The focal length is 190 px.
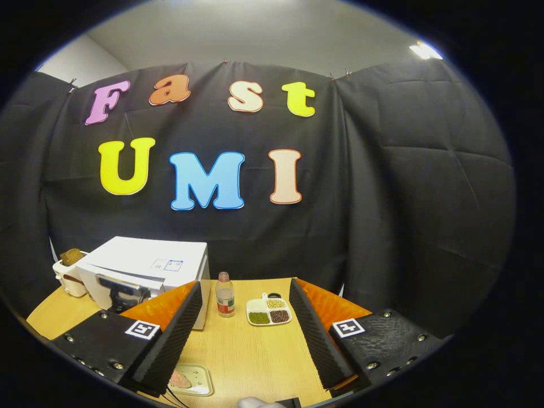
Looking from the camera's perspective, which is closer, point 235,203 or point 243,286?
point 243,286

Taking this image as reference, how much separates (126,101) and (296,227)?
119.8 centimetres

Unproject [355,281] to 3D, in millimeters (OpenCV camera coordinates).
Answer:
(442, 434, 778)

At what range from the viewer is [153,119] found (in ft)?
2.15

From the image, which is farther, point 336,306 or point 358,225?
point 358,225

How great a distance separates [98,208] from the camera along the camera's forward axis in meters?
0.61

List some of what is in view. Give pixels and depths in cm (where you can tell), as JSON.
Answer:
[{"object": "clear bottle", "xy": [223, 294]}, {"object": "white toaster", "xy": [71, 277]}, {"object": "wooden table", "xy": [249, 357]}, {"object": "microwave", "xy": [153, 262], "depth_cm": 42.2}]

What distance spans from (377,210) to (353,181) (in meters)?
0.21

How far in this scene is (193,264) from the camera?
0.46 m

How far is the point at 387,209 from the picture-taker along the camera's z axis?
0.70 meters

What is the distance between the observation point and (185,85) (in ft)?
2.20

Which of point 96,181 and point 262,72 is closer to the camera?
point 96,181

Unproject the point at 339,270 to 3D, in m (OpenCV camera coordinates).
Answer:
(0.407, 0.425, 0.942)

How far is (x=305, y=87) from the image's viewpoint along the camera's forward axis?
85.8 centimetres

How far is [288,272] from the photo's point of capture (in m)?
0.90

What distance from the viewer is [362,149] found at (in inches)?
32.08

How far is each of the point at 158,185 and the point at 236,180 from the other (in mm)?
368

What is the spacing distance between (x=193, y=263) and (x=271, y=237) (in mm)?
465
